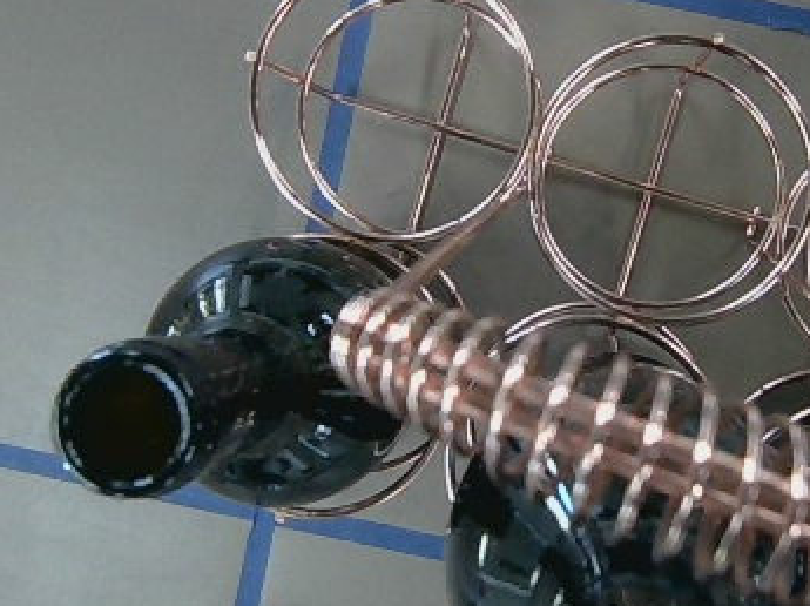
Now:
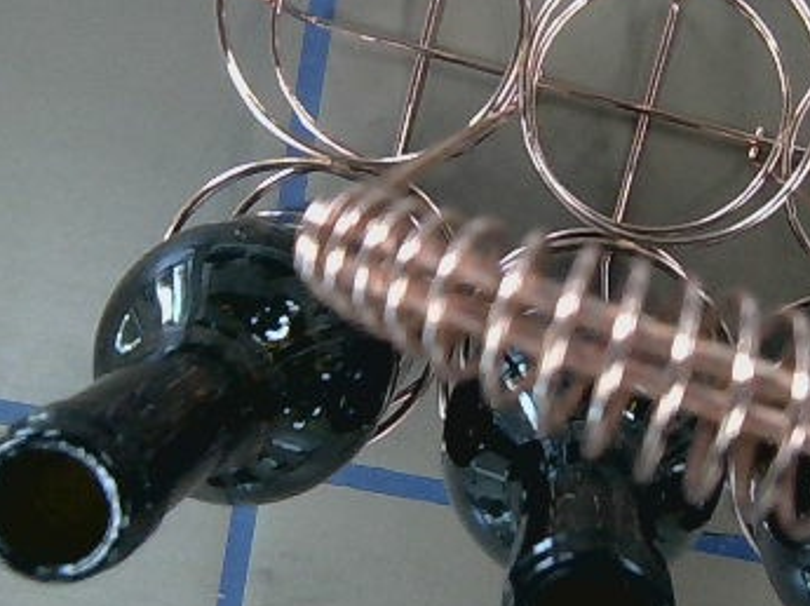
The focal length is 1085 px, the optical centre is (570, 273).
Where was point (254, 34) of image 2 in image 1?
[283, 114]
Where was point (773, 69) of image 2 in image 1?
[769, 155]
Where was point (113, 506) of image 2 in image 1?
moved
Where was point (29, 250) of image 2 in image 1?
[60, 306]
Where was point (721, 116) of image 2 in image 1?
[721, 194]
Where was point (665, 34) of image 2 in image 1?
[669, 116]
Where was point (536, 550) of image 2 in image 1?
moved
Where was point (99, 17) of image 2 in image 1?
[136, 89]
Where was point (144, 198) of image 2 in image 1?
[171, 260]
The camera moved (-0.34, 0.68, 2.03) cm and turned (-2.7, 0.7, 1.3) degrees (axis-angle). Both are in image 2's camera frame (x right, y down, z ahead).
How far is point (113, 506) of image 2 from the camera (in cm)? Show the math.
Match in image 1: it moved, so can't triangulate
Estimated depth ≈ 16.5 cm
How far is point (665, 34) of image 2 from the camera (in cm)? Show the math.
Match in image 1: (669, 116)
Lens distortion: small
Without the rotation = (669, 116) rotated by (2.7, -0.7, -1.3) degrees = (652, 62)
Disparity in y = 62 − 34 = 28 px
Pixels from centre = 62 − 273 = -211 px
Depth = (focal length × move down − pixels from centre × move ahead) ÷ disparity = (1085 × 0.68 − (-211) × 2.03) ÷ 28 = (737.8 − (-428.33)) ÷ 28 = 1166.13 ÷ 28 = 41.6 cm
